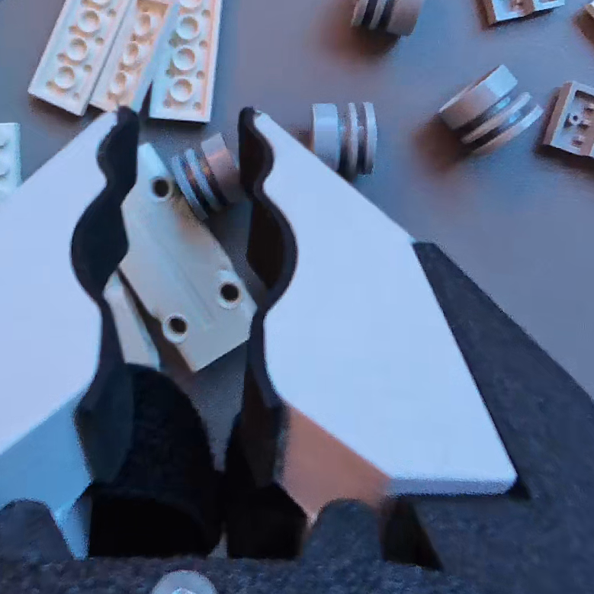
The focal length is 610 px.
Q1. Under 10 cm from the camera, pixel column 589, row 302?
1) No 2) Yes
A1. 1) No

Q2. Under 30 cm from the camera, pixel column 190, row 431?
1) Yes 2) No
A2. 1) Yes

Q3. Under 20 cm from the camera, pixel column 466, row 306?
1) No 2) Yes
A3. 2) Yes

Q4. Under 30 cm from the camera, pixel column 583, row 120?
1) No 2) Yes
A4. 2) Yes

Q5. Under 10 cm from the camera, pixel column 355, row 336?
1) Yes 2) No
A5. 1) Yes

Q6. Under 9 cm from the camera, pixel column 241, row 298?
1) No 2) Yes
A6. 1) No

